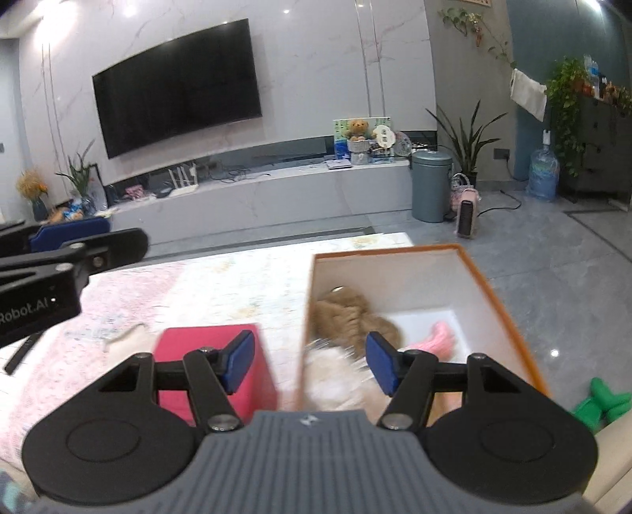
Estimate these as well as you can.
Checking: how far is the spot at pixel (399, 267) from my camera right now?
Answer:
About 0.40 meters.
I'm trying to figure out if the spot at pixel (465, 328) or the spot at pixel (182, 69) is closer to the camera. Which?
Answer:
It's the spot at pixel (465, 328).
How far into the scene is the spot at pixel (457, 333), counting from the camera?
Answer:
I'd estimate 0.39 meters.
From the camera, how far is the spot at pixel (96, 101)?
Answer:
It's 1.42 meters away.
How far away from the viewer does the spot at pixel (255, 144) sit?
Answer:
Approximately 1.81 meters.
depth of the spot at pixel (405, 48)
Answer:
1.47 meters or so.
